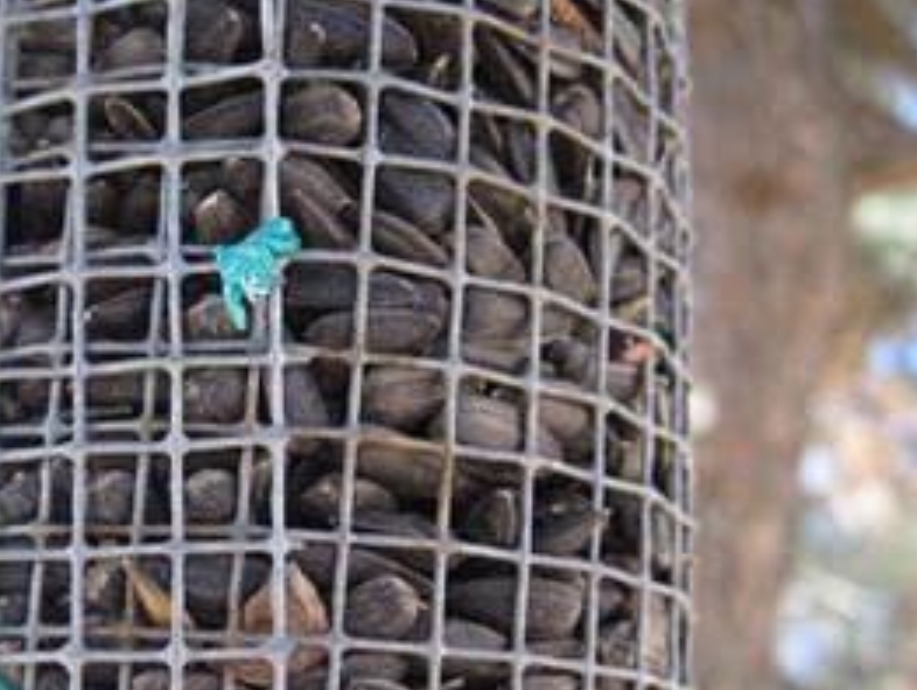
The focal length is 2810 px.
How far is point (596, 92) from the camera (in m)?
0.356
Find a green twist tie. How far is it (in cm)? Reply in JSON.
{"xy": [253, 264], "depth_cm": 31.6}
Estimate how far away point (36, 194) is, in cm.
33.8
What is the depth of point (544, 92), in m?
0.345
